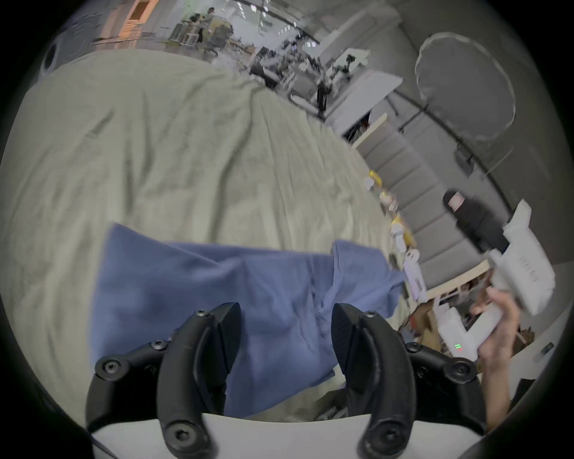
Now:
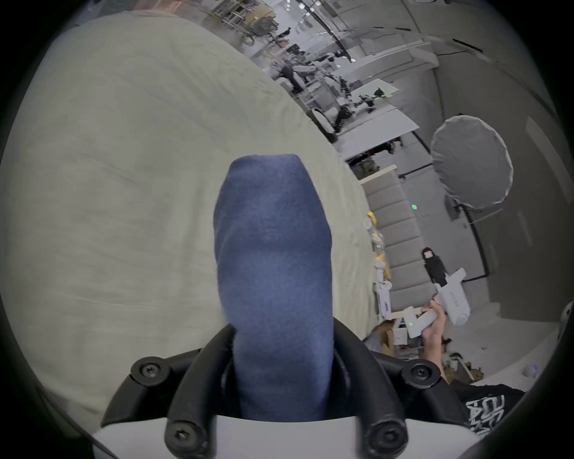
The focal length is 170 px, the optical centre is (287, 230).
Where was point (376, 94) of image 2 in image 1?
[348, 60]
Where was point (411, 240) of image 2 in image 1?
[428, 192]
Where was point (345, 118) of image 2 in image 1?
[326, 94]
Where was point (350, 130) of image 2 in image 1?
[337, 107]
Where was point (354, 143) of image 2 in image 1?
[344, 117]
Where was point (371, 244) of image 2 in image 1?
[380, 208]
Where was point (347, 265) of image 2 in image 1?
[322, 224]
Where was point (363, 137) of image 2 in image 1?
[351, 109]
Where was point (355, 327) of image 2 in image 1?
hidden
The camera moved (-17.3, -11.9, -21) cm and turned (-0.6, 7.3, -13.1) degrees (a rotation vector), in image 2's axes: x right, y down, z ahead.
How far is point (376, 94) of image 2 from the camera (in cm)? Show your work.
Match in image 1: (348, 60)
Lens distortion: too large to triangulate
Depth by eye ≈ 200.9 cm
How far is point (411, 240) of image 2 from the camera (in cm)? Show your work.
Match in image 1: (428, 192)
Lens distortion: too large to triangulate
Depth by eye ≈ 101.6 cm
